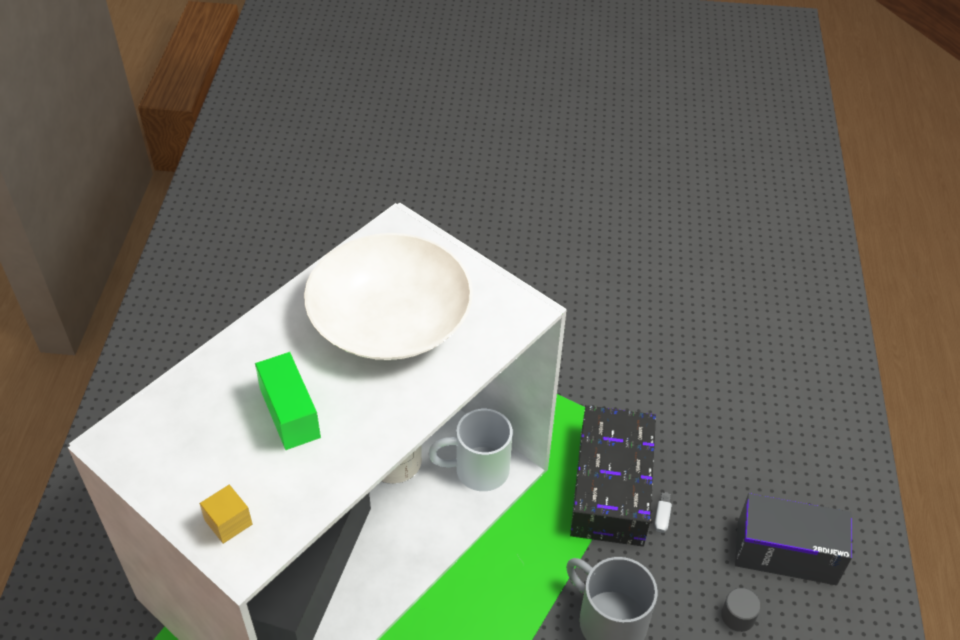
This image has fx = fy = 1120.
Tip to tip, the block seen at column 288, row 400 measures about 9 centimeters.
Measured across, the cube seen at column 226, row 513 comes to 4 centimeters.
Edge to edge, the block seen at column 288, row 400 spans 4 centimeters.
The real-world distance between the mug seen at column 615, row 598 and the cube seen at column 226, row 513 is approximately 55 centimeters.
